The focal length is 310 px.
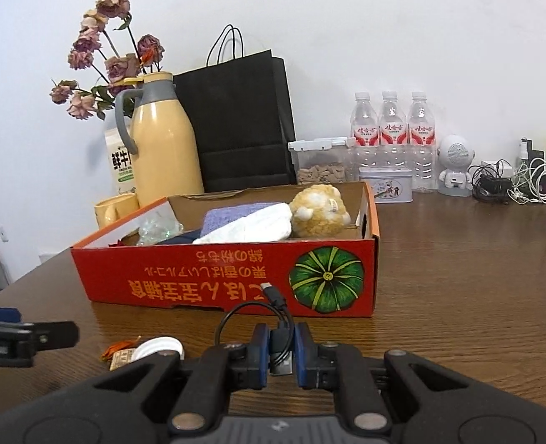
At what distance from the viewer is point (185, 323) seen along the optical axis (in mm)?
263

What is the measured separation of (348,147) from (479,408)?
0.565 metres

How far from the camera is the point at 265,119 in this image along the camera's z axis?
1.987 feet

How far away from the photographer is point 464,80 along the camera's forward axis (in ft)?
1.829

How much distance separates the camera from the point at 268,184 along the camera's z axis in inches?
25.42

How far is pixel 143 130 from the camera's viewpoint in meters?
0.530

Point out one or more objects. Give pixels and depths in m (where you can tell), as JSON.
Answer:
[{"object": "short black USB cable", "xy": [282, 339]}, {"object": "red cardboard box", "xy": [214, 286], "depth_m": 0.262}, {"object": "plush toy", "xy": [320, 211], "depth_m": 0.286}]

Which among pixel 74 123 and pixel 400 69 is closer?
pixel 400 69

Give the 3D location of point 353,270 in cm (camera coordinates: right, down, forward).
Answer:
(6.0, 3.6, 22.5)

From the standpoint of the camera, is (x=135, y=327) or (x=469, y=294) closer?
(x=469, y=294)

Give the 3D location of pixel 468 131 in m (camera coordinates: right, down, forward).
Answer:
(0.447, -0.224, 0.593)

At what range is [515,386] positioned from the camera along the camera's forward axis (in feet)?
0.432

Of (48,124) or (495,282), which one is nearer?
(495,282)

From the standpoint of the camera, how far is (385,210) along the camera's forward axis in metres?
0.519

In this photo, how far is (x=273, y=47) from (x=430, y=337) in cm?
69.0

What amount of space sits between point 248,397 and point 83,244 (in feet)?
0.891

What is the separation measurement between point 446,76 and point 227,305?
67.1 cm

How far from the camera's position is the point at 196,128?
665 mm
